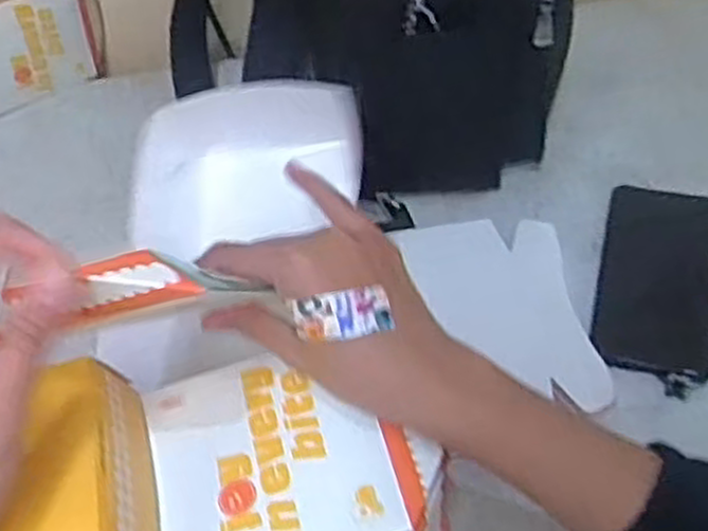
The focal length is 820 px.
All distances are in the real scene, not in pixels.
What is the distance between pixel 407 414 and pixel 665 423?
22.6 centimetres

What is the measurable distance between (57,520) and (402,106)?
1.261ft

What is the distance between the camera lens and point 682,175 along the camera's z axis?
659mm

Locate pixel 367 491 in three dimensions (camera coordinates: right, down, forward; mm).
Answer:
(6, 95, 344)

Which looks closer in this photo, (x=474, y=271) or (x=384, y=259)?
(x=384, y=259)

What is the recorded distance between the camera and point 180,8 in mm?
723

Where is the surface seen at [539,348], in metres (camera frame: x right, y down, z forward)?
(0.118, 0.054, 0.526)

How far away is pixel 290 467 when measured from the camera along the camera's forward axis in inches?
14.11

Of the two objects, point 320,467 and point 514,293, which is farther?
point 514,293

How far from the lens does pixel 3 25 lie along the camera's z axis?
0.716 metres

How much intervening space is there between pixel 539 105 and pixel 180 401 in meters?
0.386

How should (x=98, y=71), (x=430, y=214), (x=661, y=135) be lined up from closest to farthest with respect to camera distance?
1. (x=430, y=214)
2. (x=661, y=135)
3. (x=98, y=71)

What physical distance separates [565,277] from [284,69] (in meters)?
0.278

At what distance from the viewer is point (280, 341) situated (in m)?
0.375

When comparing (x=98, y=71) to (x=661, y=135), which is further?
(x=98, y=71)

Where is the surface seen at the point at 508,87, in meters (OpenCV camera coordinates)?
(0.114, -0.131, 0.614)

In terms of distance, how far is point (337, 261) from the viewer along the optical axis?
13.86 inches

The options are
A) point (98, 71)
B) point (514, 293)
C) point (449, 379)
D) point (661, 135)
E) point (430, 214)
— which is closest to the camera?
point (449, 379)

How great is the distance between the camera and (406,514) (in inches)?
13.30

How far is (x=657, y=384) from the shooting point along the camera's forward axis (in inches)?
20.34

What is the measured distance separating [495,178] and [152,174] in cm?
29.8

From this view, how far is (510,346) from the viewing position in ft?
1.754

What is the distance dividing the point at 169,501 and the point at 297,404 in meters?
0.071
